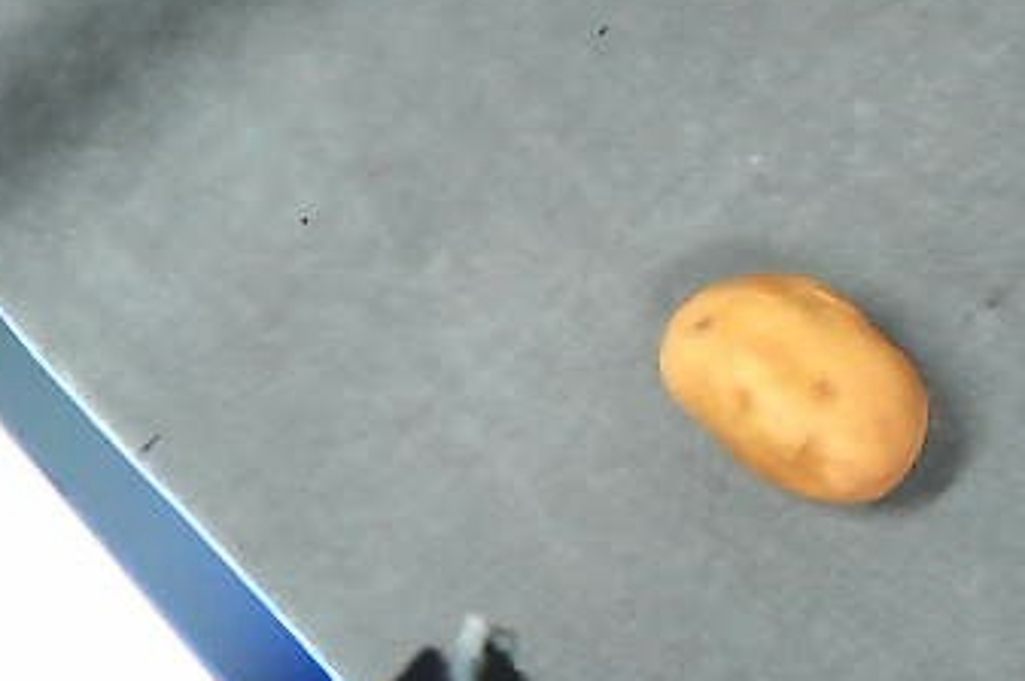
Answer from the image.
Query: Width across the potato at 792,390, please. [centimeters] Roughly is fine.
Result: ~6 cm.
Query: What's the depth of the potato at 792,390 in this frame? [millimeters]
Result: ~426 mm.
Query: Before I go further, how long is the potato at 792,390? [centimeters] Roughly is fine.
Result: ~9 cm.
